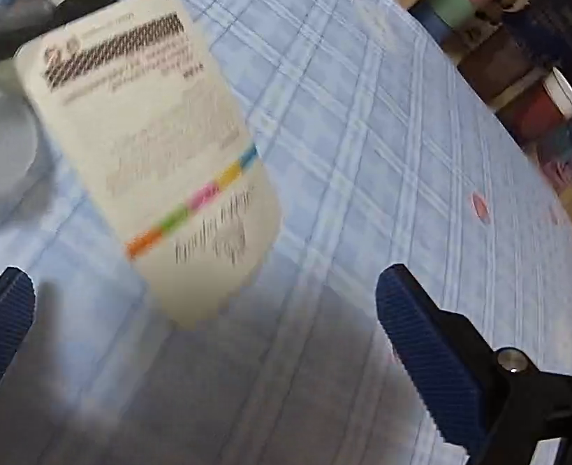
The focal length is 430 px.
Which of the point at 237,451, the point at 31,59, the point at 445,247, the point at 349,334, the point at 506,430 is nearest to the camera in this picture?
the point at 506,430

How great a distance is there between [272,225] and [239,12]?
0.133 metres

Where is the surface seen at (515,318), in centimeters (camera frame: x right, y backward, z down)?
(18.2, -30.2, 7.4)

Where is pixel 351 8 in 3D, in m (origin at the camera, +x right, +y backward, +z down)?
(0.060, -0.318, -0.179)

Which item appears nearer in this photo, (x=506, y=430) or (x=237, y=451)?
(x=506, y=430)

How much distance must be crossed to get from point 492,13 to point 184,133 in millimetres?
593

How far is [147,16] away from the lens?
12.9 cm

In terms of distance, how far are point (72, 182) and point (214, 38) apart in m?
0.115

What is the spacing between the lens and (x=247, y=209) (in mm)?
163

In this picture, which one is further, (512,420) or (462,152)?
(462,152)

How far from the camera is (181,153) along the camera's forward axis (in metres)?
0.140

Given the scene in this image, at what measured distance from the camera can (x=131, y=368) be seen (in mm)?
128

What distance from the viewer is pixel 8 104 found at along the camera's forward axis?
11.1cm

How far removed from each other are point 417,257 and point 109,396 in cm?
18.1

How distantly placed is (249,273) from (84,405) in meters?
0.080

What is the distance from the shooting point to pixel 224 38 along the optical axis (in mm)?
210

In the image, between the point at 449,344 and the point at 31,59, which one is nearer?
the point at 449,344

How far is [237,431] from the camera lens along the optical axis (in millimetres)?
143

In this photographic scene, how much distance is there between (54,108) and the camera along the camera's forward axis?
11.1cm

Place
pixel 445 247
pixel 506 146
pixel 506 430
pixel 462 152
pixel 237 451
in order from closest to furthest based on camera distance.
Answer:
pixel 506 430 → pixel 237 451 → pixel 445 247 → pixel 462 152 → pixel 506 146

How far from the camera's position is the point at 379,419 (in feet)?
0.604

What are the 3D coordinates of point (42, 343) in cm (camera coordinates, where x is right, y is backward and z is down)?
(-7.1, -11.3, 3.7)

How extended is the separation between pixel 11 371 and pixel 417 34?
42.3 cm
